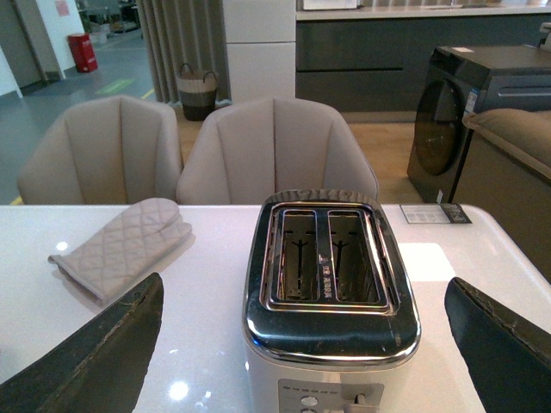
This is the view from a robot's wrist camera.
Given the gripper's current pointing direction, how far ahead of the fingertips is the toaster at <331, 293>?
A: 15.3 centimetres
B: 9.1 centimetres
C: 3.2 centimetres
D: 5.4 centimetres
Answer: A: 15.3 centimetres
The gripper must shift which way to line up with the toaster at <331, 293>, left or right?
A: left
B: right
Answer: B: right
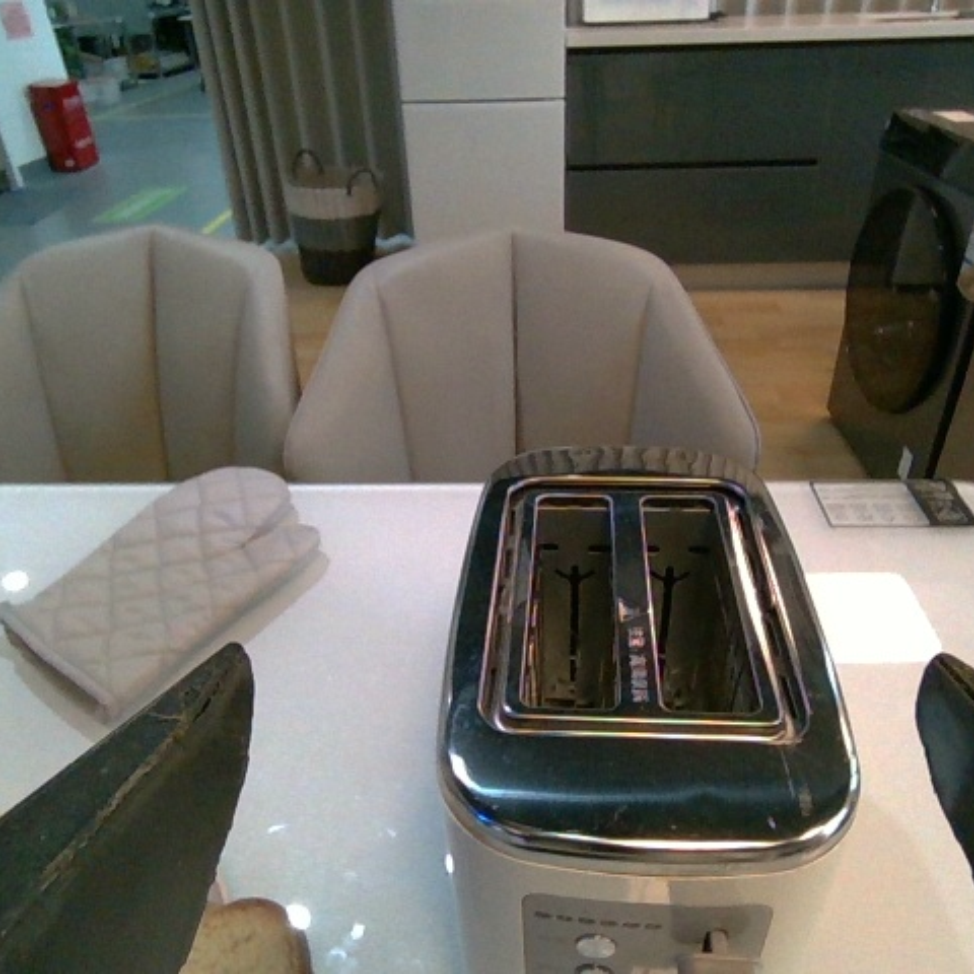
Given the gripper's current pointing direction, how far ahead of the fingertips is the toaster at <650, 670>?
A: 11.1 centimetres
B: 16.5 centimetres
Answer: B: 16.5 centimetres
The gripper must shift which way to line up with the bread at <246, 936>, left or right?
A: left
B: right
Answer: A: left
